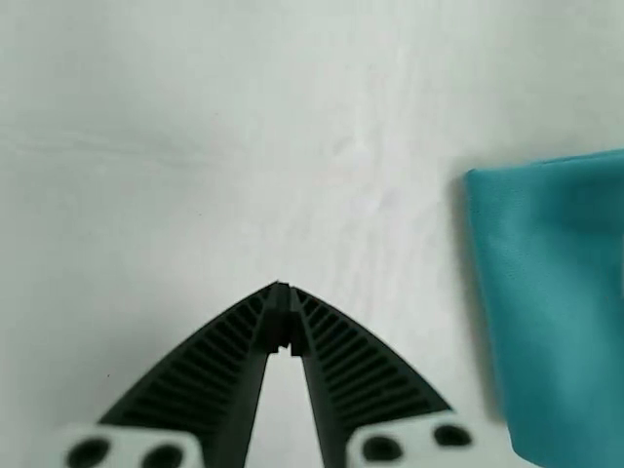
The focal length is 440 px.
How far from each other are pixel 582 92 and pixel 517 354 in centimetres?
11.6

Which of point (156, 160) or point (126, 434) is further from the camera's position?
point (156, 160)

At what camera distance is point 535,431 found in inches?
7.79

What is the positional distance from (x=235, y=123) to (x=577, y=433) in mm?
209

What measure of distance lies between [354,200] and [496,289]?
0.244ft

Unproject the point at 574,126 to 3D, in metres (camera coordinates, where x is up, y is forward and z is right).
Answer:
(0.045, 0.188, 0.112)

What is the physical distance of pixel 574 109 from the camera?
0.187 m

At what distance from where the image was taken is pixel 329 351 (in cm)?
10.0

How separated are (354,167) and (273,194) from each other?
0.131 ft

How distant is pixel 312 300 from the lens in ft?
0.394

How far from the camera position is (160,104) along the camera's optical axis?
213mm

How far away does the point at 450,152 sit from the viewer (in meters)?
0.195

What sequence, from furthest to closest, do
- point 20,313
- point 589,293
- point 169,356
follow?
point 20,313, point 589,293, point 169,356

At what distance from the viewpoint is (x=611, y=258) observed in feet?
0.623

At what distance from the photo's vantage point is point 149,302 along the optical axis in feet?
0.726

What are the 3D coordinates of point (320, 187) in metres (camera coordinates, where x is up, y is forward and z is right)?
(0.021, 0.205, 0.004)

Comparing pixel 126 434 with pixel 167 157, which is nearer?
pixel 126 434

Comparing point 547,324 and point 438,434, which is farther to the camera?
point 547,324

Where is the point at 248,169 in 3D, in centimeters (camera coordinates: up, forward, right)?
(3.1, 20.9, -3.0)

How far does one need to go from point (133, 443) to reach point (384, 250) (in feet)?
0.483

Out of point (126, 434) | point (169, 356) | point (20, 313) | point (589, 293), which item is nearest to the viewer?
point (126, 434)

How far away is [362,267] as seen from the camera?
205 millimetres

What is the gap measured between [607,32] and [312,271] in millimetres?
162
